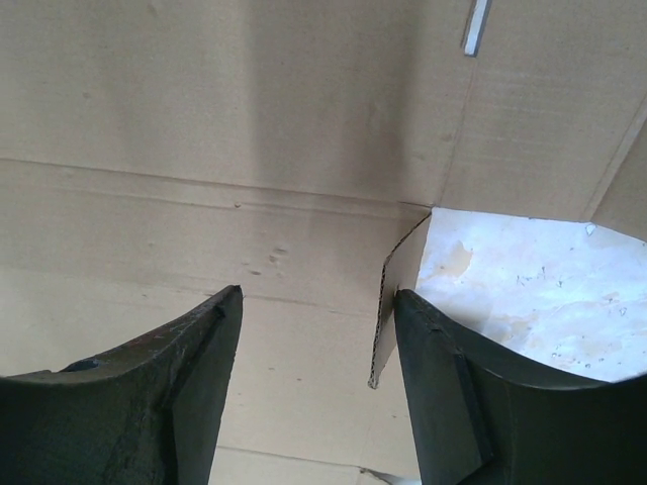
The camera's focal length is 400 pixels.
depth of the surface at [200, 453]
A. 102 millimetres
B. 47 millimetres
A
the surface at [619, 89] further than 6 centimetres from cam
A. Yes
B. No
A
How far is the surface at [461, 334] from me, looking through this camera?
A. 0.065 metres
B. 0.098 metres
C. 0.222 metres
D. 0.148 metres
B
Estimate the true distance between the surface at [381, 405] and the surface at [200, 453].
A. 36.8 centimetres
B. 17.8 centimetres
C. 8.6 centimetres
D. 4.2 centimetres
B
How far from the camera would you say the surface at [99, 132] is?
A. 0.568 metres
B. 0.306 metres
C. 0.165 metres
C
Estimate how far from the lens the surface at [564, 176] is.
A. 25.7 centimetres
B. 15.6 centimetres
B
